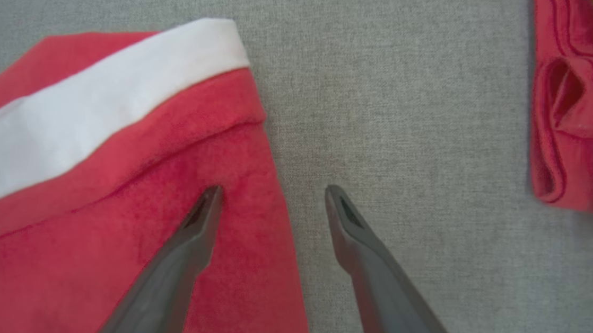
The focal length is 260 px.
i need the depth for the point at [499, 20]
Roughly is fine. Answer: Approx. 126 mm
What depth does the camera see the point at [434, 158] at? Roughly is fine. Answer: Approx. 121 mm
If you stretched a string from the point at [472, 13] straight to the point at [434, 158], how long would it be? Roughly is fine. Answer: Approx. 75 mm
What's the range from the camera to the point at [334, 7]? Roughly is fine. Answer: Approx. 132 mm
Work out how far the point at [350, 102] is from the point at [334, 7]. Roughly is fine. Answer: Approx. 52 mm
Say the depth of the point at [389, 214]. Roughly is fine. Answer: Approx. 120 mm
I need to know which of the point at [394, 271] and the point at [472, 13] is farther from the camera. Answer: The point at [472, 13]
